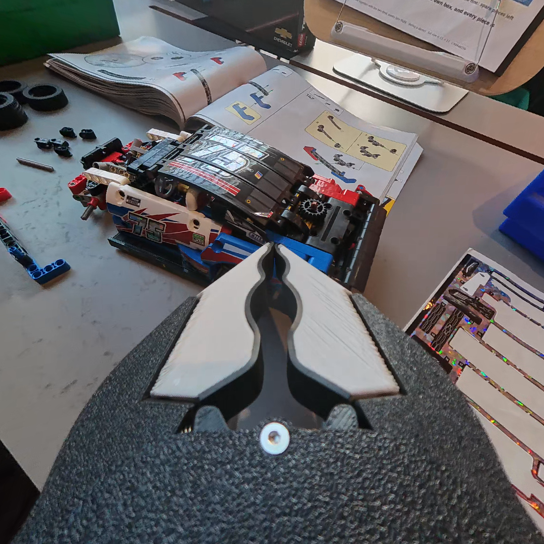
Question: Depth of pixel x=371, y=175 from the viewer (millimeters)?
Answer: about 310 mm

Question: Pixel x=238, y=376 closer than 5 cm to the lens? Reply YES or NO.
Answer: NO

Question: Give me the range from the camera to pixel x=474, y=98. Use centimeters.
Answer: about 46.4 cm

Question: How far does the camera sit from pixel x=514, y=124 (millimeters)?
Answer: about 420 mm

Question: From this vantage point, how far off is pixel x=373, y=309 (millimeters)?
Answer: about 90 mm

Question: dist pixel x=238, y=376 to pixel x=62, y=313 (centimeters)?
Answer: about 18.9 cm

